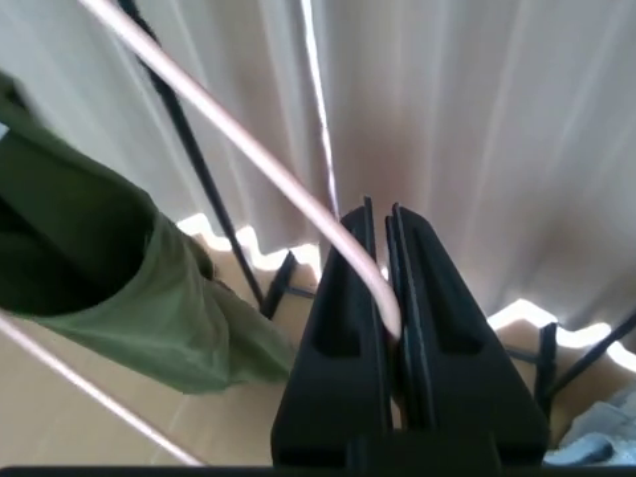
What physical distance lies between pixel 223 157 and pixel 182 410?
64.1 centimetres

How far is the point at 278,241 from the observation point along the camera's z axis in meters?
1.23

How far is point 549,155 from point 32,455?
4.362ft

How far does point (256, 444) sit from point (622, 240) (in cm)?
90.2

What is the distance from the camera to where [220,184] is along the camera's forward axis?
1.13 m

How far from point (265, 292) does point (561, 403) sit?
815mm

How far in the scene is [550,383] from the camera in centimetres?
100.1

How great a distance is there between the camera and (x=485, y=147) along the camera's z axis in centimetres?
72.0

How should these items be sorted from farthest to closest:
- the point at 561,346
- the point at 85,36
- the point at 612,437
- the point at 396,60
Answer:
the point at 561,346 > the point at 85,36 > the point at 396,60 > the point at 612,437

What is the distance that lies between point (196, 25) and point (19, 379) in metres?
1.07

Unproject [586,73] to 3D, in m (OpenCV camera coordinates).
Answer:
(0.329, -0.202, 0.503)

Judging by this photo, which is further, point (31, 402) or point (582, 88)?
point (31, 402)

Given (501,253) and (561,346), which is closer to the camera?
(501,253)

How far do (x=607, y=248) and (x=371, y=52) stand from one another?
570 millimetres

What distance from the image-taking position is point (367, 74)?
68.1 centimetres

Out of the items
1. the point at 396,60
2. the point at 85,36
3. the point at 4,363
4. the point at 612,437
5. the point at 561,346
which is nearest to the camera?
the point at 612,437

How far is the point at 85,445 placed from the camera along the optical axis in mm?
1101

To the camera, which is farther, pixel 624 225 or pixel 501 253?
pixel 501 253

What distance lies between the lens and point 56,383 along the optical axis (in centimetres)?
119.6

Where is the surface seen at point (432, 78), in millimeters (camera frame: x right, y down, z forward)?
(163, -226, 601)

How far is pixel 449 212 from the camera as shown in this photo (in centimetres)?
86.2

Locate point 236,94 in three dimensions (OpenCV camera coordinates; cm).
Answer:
(-14.9, -26.8, 81.9)

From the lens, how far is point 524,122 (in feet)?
2.06
